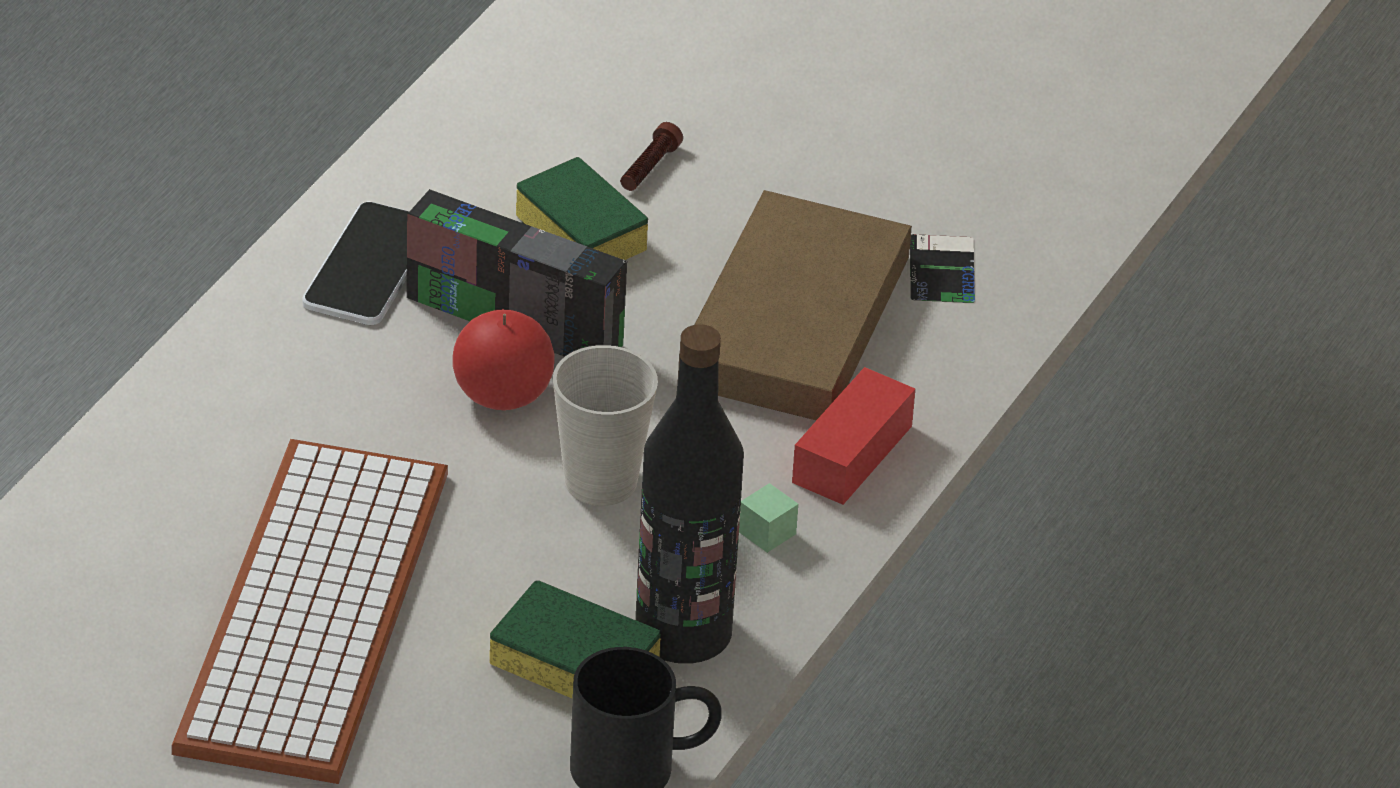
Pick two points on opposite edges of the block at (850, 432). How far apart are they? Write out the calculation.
Actual span ≈ 6.0 cm
Endpoints: (825, 410), (881, 459)
Span in the image = √((881 - 825)² + (459 - 410)²) = 74 px
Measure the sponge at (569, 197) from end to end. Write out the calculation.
Actual span ≈ 11.7 cm
Endpoints: (523, 180), (647, 225)
Span in the image = √((647 - 523)² + (225 - 180)²) = 132 px
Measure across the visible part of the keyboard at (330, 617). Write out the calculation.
Actual span ≈ 13.4 cm
Endpoints: (234, 583), (389, 638)
Span in the image = √((389 - 234)² + (638 - 583)²) = 164 px
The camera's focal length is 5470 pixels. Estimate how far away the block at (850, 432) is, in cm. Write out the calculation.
Depth = focal length × actual span / span in the image = 5470 × 6.0 / 74 = 443.5 cm
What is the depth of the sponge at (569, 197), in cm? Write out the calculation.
Depth = focal length × actual span / span in the image = 5470 × 11.7 / 132 = 484.8 cm
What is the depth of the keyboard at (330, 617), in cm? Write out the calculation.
Depth = focal length × actual span / span in the image = 5470 × 13.4 / 164 = 446.9 cm
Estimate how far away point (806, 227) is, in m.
4.58
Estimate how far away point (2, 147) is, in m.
5.78
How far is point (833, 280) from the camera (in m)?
4.53
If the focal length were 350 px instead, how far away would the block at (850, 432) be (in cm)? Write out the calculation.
Depth = focal length × actual span / span in the image = 350 × 6.0 / 74 = 28.4 cm
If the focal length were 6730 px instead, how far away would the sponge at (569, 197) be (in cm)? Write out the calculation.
Depth = focal length × actual span / span in the image = 6730 × 11.7 / 132 = 596.5 cm
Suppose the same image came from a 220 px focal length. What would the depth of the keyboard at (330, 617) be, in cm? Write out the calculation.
Depth = focal length × actual span / span in the image = 220 × 13.4 / 164 = 18.0 cm
